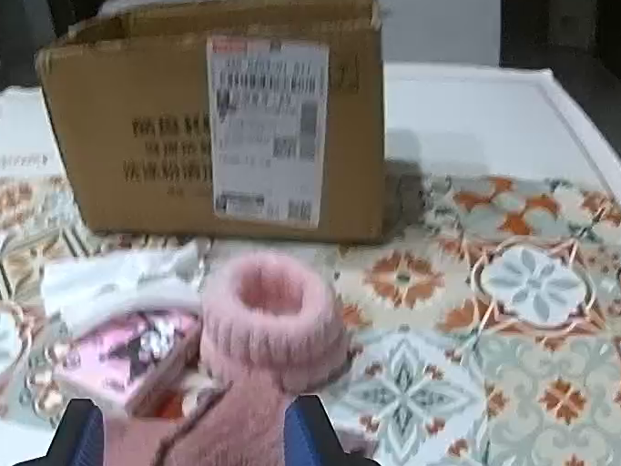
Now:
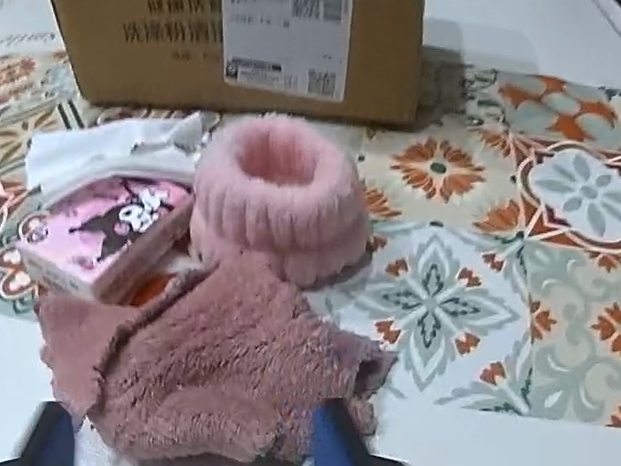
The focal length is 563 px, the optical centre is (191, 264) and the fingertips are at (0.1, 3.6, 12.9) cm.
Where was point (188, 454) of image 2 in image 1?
out of view
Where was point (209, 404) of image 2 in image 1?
out of view
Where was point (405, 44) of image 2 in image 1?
[370, 173]
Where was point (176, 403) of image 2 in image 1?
out of view
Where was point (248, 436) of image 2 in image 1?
out of view
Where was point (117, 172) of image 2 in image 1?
[134, 305]
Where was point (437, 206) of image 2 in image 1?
[404, 313]
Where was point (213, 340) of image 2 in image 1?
[235, 445]
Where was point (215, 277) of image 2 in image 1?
[231, 395]
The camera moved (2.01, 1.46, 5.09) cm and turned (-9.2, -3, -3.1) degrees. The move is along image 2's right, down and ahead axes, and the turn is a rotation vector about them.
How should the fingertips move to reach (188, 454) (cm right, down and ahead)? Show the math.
Match in image 1: out of view, so can't triangulate
Depth by eye ≈ 17.8 cm
Right of the camera ≈ -0.1 cm
Down from the camera ≈ 6.3 cm
From the fingertips = (right, down, depth) - fingertips = (-0.1, 6.3, 17.8) - (0.1, 3.6, 12.9) = (-0.2, 2.7, 4.9) cm
Would closing now pinch that exact spot? no
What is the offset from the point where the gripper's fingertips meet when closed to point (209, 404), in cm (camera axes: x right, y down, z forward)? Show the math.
Match in image 1: out of view, so can't triangulate
Depth by eye ≈ 17.1 cm
Right of the camera = (x - centre x) × depth / focal length = (209 - 191) × 17.1 / 563 = 0.5 cm
Down from the camera = (y - centre y) × depth / focal length = (404 - 264) × 17.1 / 563 = 4.3 cm
From the fingertips = (right, down, depth) - fingertips = (0.5, 4.3, 17.1) - (0.1, 3.6, 12.9) = (0.4, 0.7, 4.2) cm
Would closing now pinch that exact spot? no
